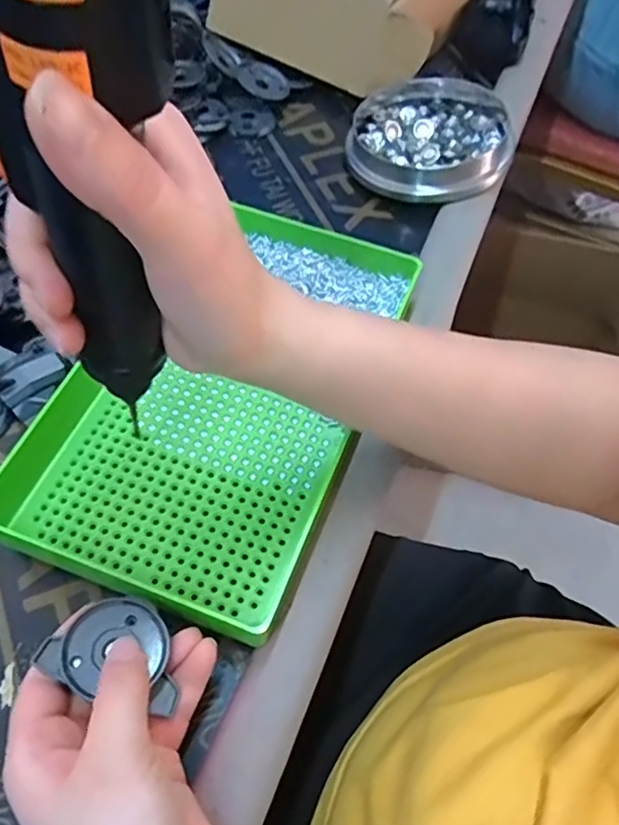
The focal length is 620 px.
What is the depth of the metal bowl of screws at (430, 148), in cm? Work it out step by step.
Edge pixels: (345, 140), (514, 140)
Physical size ≈ 12.6 cm
Apparent size = 514 − 345 = 169 px
Depth = focal length × physical size / apparent size = 620 × 12.6 / 169 = 46.2 cm
